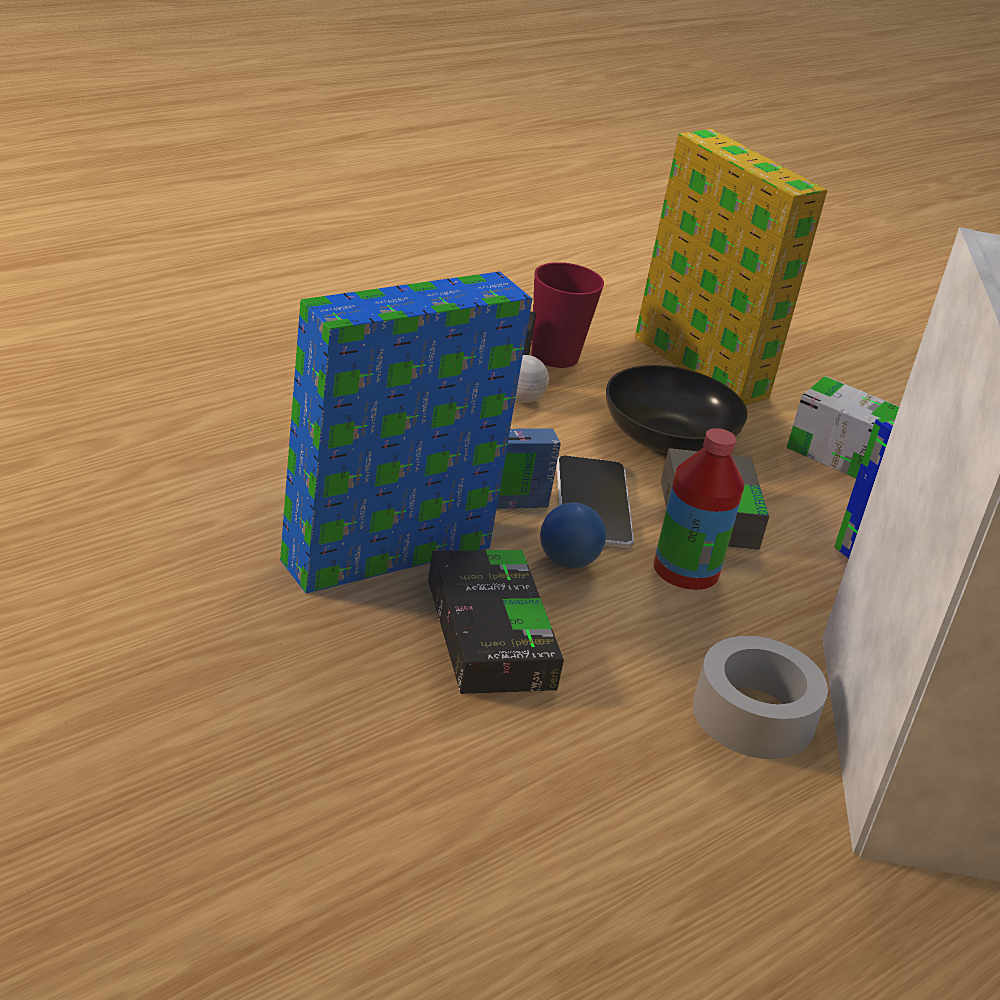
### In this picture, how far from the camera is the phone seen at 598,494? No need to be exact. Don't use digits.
one hundred sixty-six centimetres

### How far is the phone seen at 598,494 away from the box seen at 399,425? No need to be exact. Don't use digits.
thirty-three centimetres

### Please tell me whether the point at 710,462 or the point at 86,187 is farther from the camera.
the point at 86,187

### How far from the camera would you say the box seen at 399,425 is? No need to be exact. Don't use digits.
one hundred forty centimetres

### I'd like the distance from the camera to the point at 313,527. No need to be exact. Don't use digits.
one hundred forty-two centimetres

